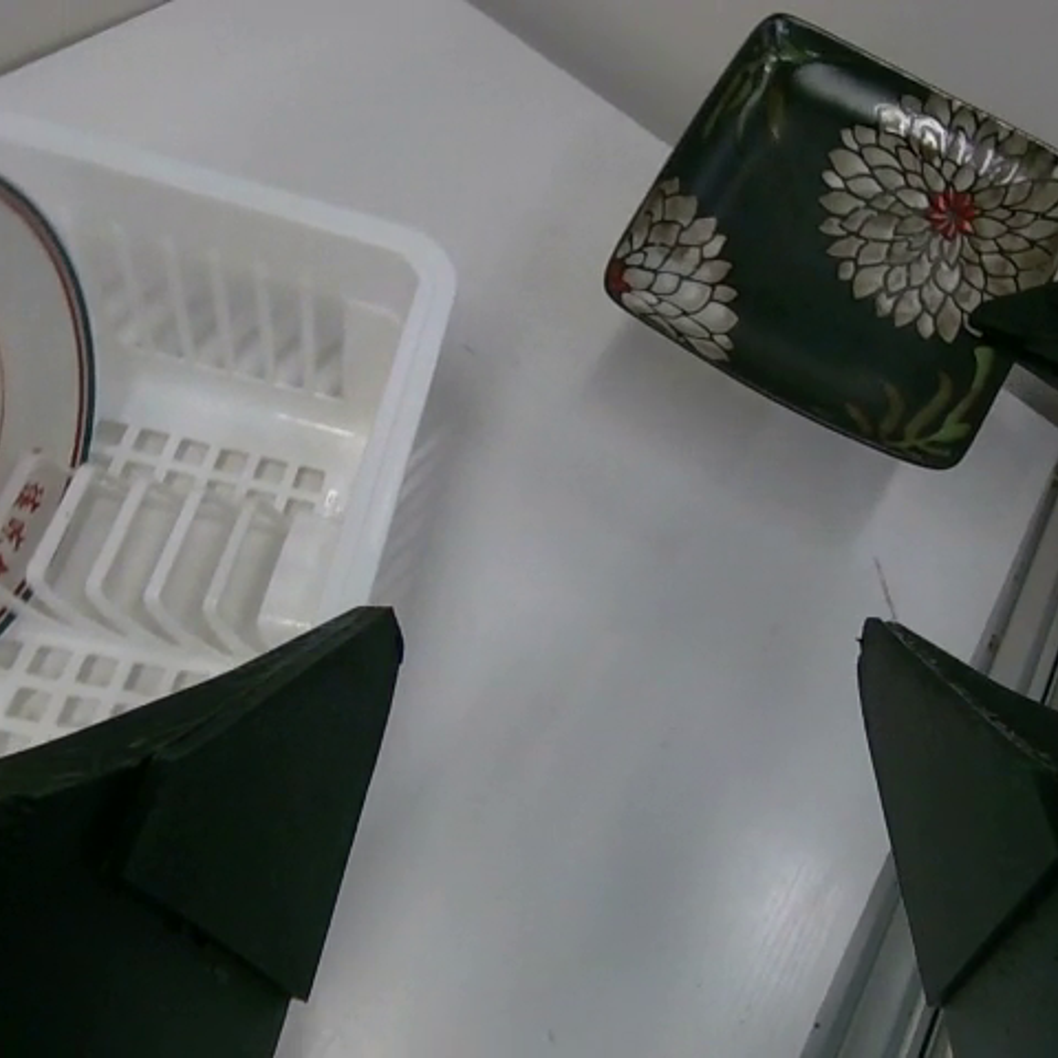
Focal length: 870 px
What horizontal direction, left or right, takes the dark plate at (836, 210) to the white plate at (23, 342) in this picture?
1. right
2. left
2
Is the dark plate at (836, 210) too wide to fit between gripper fingers that open to 20 inches?
1. Yes
2. No
2
